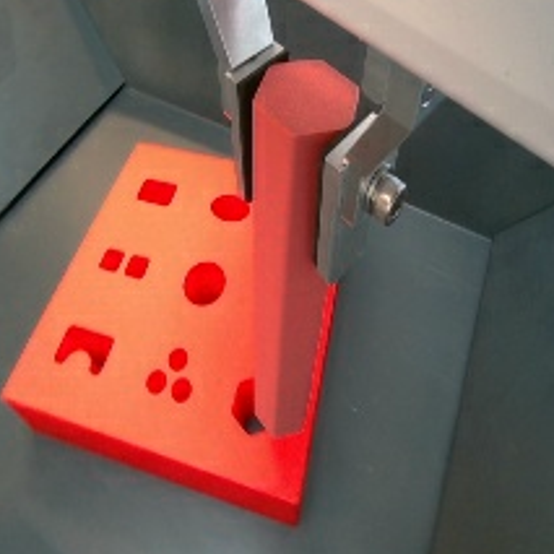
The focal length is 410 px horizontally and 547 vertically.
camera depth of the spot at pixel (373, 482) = 31.4 cm
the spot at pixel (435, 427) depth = 33.4 cm
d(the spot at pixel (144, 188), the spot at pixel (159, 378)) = 16.3 cm
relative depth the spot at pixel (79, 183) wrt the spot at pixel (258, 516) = 17.5 cm
